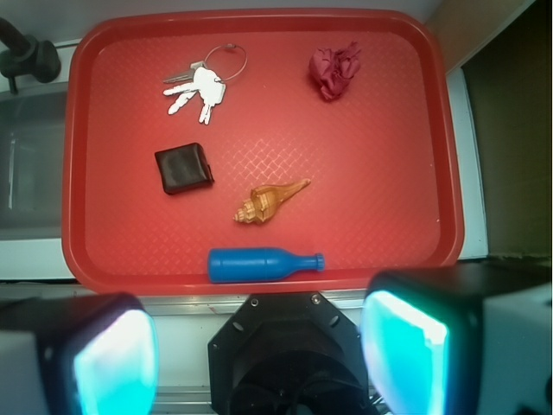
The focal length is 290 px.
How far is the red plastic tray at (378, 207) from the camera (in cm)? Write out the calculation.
Actual size ≈ 40.5 cm
Edge pixels: (65, 157), (453, 144)
Size in the image = √((453 - 65)² + (157 - 144)²) = 388 px
Depth = focal length · actual size / size in the image = 290 · 40.5 / 388 = 30.3 cm
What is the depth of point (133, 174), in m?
0.29
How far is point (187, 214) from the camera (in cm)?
29.3
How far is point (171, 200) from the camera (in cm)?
29.3
